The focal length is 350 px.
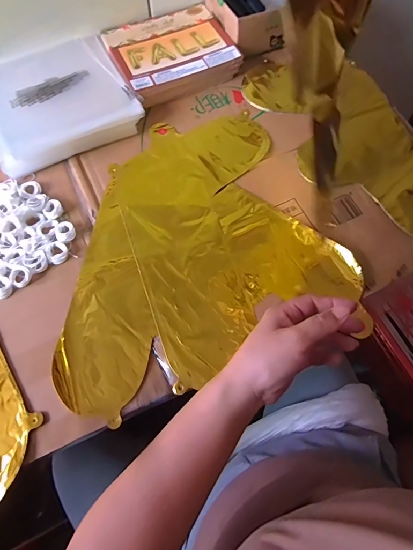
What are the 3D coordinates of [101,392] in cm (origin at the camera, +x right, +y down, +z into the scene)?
(-12.2, 13.6, 40.8)

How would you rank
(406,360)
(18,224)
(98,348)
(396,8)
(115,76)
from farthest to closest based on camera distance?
(396,8), (406,360), (115,76), (18,224), (98,348)

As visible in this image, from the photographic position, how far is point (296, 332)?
299 millimetres

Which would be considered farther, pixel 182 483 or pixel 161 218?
pixel 161 218

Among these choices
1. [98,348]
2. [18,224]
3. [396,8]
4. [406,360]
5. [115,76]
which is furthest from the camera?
[396,8]

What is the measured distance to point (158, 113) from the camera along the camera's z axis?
58.6cm

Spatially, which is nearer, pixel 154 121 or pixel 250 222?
pixel 250 222

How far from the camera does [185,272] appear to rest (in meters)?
0.467

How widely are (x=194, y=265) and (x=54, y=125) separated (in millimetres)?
317

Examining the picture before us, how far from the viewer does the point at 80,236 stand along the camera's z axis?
1.613ft

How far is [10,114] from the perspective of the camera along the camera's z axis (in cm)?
54.5

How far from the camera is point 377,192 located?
1.889 ft

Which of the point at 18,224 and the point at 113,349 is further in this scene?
the point at 18,224

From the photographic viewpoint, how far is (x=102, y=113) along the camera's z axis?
555 mm

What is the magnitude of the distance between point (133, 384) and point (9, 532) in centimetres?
70.0

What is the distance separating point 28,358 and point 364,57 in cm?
144.5

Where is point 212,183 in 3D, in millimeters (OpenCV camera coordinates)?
(8, -136, 520)

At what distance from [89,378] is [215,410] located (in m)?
0.187

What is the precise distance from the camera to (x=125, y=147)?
560 mm

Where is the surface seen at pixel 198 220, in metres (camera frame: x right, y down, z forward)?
(-0.011, -0.077, 0.498)

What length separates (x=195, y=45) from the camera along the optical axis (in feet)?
1.983

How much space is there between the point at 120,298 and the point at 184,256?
0.331 ft

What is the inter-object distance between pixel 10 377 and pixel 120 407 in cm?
13.9
